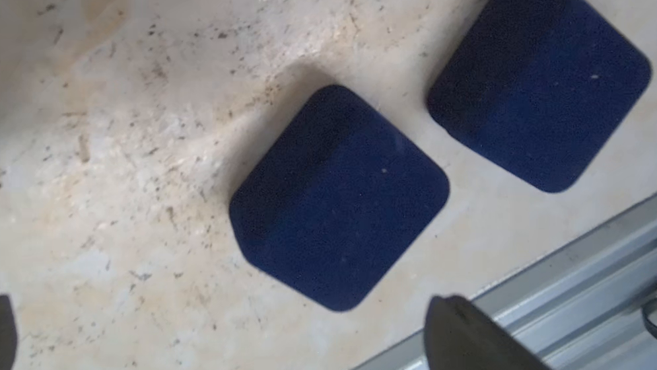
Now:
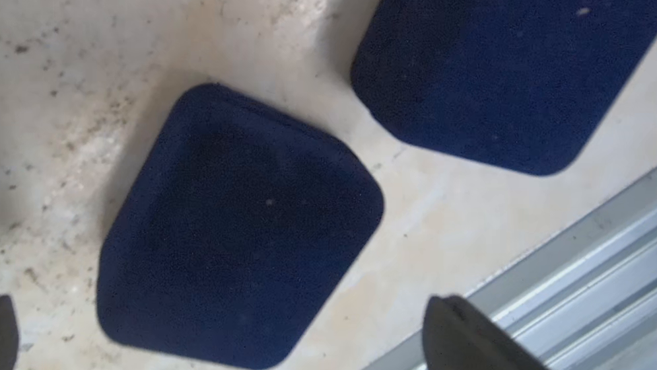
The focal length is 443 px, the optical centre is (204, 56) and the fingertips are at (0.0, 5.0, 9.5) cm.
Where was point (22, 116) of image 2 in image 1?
[206, 84]
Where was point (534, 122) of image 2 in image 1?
[554, 148]
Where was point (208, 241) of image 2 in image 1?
[337, 191]
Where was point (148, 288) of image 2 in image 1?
[289, 221]
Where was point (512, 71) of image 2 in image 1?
[547, 107]
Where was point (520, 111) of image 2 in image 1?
[548, 138]
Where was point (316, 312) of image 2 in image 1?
[382, 275]
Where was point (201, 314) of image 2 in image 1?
[315, 250]
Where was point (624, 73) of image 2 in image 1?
[612, 126]
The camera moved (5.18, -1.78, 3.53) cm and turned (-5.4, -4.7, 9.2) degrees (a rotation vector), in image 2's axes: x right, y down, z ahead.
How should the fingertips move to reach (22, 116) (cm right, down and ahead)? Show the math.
In image 1: (206, 84)
Lens distortion: small
With the camera's turn undone = (206, 84) rotated by (5.4, 4.7, -9.2) degrees = (243, 39)
Shift in x = 243 - 22 = 221 px
Pixels from centre = 243 - 204 = 39 px
Depth = (focal length * move right - pixels from centre * move ahead) / shift = (443 * 5.18 - 39 * 3.53) / 221 = (2294.74 - 137.67) / 221 = 2157.07 / 221 = 9.8 cm
Right of the camera = (x - centre x) * depth / focal length = (22 - 204) * 9.8 / 443 = -4.0 cm
Down from the camera = (y - centre y) * depth / focal length = (116 - 56) * 9.8 / 443 = 1.3 cm
From the fingertips = (right, down, depth) - fingertips = (-4.0, 1.3, 9.8) - (0.0, 5.0, 9.5) = (-4.0, -3.7, 0.3) cm
Is that point where the fingertips would close? no
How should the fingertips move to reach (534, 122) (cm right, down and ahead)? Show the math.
In image 1: (554, 148)
Lens distortion: small
With the camera's turn undone = (554, 148) rotated by (5.4, 4.7, -9.2) degrees = (621, 47)
Shift in x = 621 - 534 = 87 px
Pixels from centre = 621 - 204 = 417 px
Depth = (focal length * move right - pixels from centre * move ahead) / shift = (443 * 5.18 - 417 * 3.53) / 87 = (2294.74 - 1472.01) / 87 = 822.73 / 87 = 9.5 cm
Right of the camera = (x - centre x) * depth / focal length = (534 - 204) * 9.5 / 443 = 7.1 cm
Down from the camera = (y - centre y) * depth / focal length = (122 - 56) * 9.5 / 443 = 1.4 cm
From the fingertips = (right, down, depth) - fingertips = (7.1, 1.4, 9.5) - (0.0, 5.0, 9.5) = (7.1, -3.6, 0.0) cm
Is that point where the fingertips would close? no
